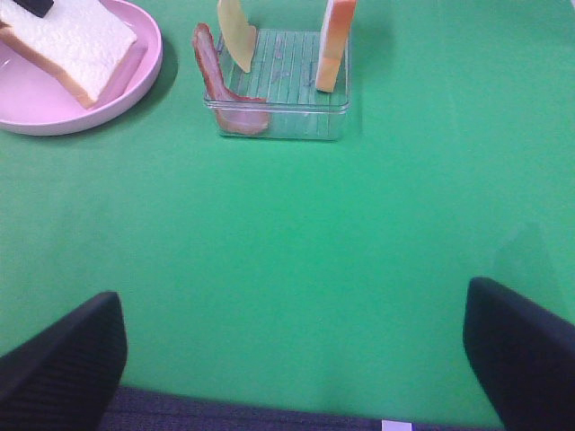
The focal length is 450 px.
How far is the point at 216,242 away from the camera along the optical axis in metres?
0.377

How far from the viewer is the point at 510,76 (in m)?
0.478

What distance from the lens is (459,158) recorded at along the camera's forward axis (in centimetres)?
41.9

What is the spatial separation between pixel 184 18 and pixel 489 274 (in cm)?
44.5

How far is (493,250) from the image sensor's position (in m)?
0.365

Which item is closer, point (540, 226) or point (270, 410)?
point (270, 410)

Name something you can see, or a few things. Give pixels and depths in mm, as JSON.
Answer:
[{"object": "plate", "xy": [136, 75], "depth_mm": 488}]

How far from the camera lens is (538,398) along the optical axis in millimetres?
90

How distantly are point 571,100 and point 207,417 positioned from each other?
44.7cm

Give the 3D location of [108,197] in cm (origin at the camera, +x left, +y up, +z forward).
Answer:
(16.1, 0.1, 40.6)

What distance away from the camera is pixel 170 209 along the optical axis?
15.63 inches

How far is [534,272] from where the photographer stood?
0.353 metres

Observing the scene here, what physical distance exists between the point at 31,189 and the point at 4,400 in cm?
39.2

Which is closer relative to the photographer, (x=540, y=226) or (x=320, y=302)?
(x=320, y=302)

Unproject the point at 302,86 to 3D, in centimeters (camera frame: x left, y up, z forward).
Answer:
(-1.6, 12.0, 47.8)

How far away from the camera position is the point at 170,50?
51.8 cm

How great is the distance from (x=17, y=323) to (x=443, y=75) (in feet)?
1.497

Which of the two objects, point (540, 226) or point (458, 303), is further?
point (540, 226)
